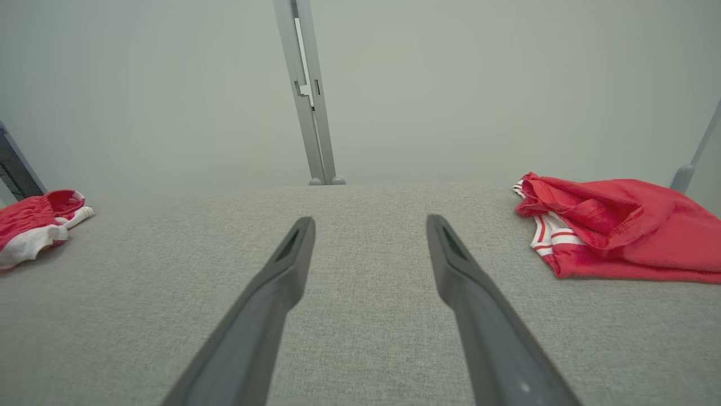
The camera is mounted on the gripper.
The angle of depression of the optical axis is 31°.
